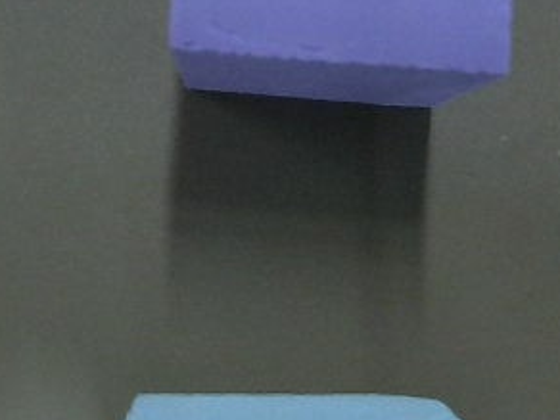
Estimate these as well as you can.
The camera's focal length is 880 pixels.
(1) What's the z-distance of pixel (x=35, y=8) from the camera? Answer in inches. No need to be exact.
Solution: About 8 inches from the camera.
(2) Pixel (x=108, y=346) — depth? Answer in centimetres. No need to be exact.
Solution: Depth: 21 centimetres.
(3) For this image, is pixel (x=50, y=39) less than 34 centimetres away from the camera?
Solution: Yes
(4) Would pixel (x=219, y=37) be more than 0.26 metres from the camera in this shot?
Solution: No
